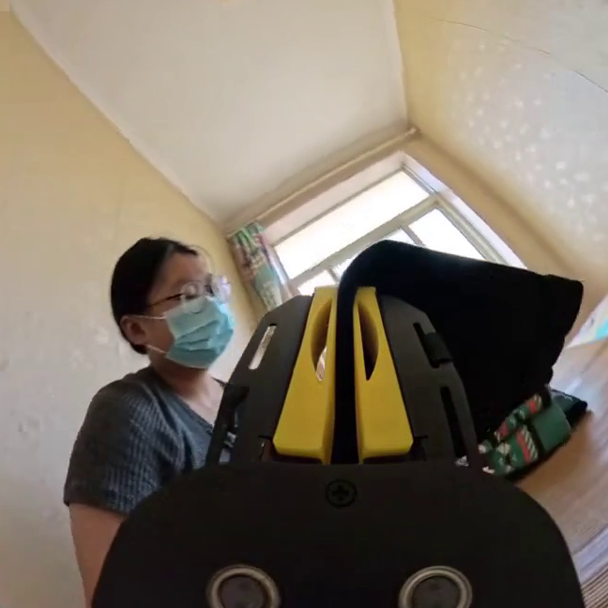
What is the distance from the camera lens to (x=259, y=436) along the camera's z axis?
0.064 m

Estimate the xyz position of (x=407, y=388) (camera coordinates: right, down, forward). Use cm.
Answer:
(2.9, 2.5, 6.9)

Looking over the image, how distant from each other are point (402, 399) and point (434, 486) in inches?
1.08

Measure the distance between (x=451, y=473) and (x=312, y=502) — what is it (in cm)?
3.0

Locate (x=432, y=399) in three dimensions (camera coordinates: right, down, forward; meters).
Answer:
(0.035, 0.027, 0.065)

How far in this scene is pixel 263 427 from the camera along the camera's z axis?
0.215 feet

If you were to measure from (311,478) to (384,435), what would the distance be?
0.073 feet

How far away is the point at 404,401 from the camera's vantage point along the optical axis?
0.219 ft

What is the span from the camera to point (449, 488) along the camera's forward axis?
0.041 metres

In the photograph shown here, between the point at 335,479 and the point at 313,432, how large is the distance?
0.054 ft

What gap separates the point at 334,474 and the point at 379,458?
0.051 feet

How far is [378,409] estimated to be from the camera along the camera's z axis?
0.066m

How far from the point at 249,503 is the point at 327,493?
0.016 m

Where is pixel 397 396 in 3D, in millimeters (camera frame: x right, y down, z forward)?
(26, 26, 68)

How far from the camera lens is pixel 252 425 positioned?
2.61 inches

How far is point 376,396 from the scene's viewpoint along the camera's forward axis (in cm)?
6.9

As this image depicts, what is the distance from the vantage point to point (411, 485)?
44 millimetres

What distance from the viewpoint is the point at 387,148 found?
2.496m
